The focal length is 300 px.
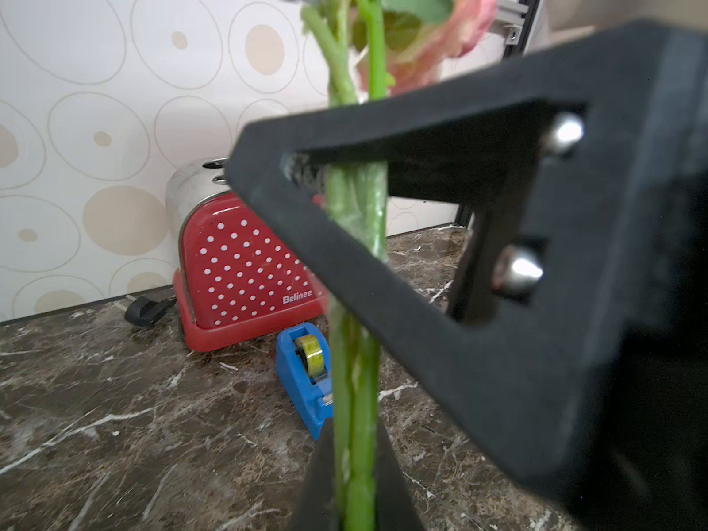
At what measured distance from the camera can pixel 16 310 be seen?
424 millimetres

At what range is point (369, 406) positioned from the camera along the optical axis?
63 millimetres

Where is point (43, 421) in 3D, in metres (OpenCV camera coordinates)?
(-0.318, 0.150, 0.301)

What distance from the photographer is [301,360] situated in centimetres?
34.0

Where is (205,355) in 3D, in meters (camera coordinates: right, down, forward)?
(-0.192, 0.109, 0.384)

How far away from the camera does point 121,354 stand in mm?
373

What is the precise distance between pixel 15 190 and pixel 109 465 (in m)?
0.343

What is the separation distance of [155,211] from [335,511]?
52.2 cm

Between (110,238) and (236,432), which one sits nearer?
(236,432)

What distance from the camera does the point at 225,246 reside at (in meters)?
0.327

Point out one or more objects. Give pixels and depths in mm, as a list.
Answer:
- blue dispenser (297, 395): 328 mm
- tape (311, 352): 331 mm

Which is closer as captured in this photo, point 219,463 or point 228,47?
point 219,463

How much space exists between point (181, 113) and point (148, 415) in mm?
372

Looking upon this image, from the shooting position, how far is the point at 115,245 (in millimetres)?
454

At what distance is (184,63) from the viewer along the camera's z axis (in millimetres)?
398

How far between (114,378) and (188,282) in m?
0.141

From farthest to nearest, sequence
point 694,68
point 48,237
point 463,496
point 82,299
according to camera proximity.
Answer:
point 82,299 → point 48,237 → point 463,496 → point 694,68

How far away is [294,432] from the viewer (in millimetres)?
317
